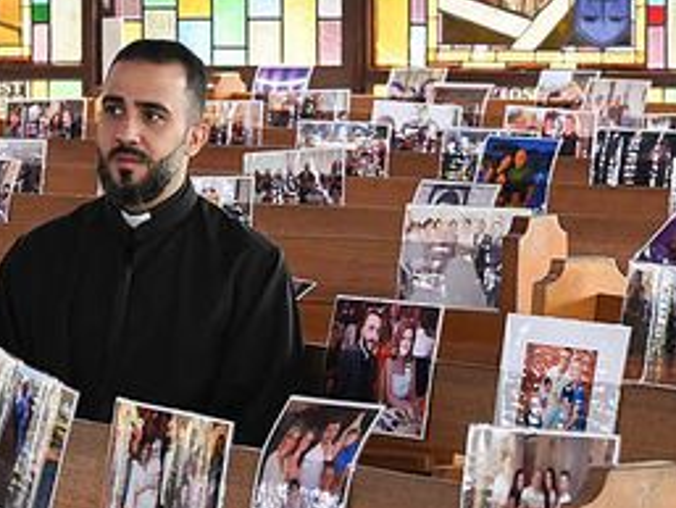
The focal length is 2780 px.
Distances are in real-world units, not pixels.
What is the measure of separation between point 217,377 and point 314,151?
9.88 ft

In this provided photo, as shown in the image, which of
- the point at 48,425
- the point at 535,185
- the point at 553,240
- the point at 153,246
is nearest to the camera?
the point at 48,425

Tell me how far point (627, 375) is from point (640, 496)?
225 cm

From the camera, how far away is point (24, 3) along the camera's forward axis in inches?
582

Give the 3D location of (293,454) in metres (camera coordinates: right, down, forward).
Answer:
(-0.06, 0.26, 3.62)

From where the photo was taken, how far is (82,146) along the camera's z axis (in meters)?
9.35

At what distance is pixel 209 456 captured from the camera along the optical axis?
3.72 meters

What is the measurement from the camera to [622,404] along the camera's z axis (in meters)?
4.20

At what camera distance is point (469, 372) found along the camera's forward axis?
456cm

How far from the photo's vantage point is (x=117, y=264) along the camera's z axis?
4.83 metres

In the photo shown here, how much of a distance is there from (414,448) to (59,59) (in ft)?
33.5

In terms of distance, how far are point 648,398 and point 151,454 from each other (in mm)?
809

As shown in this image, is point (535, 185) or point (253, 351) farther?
point (535, 185)

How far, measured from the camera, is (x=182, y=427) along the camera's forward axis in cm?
375

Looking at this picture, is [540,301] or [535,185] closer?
[540,301]

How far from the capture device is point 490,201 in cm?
644

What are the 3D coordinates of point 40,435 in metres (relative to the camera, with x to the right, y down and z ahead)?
(-0.43, 0.27, 4.06)

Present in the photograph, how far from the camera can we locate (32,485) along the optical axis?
13.4 ft

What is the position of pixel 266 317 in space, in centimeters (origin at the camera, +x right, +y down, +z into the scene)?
(-12, 11, 475)

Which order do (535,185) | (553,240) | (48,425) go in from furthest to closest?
(535,185) → (553,240) → (48,425)

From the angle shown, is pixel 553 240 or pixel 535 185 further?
pixel 535 185

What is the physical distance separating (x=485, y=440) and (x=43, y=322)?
1.65 meters

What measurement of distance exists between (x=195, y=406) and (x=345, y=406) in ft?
3.97
